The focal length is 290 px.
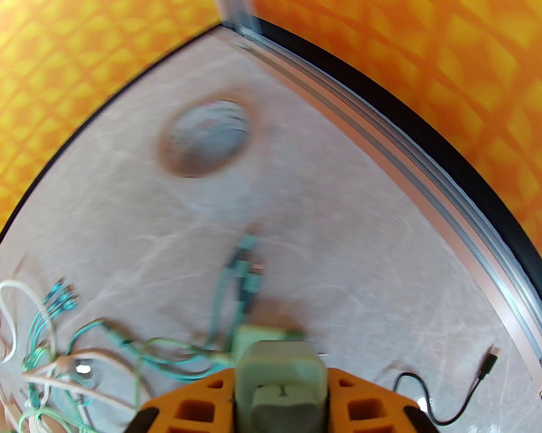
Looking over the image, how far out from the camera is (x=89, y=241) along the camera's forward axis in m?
0.256

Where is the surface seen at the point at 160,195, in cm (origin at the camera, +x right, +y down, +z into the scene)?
(-10.5, -3.3, 25.3)

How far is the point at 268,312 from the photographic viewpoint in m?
0.205

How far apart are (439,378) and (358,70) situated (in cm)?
31.6

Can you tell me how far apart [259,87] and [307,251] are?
18.2 centimetres

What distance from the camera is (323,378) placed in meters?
0.072

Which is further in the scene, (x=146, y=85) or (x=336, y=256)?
(x=146, y=85)

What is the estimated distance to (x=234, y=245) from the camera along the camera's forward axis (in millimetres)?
226

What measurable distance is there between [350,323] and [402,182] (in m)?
0.123

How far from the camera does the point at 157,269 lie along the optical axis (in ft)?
0.759

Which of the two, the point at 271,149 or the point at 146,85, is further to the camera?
the point at 146,85

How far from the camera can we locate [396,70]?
22.2 cm

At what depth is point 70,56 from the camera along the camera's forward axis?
0.245 meters

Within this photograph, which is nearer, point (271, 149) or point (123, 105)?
point (271, 149)

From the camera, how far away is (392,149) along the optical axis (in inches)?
9.55

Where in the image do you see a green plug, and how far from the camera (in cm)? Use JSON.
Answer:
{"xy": [277, 359], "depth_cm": 7.2}

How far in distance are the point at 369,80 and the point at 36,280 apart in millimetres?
473

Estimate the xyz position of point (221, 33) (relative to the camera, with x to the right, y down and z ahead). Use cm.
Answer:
(-7.2, -28.3, 32.6)
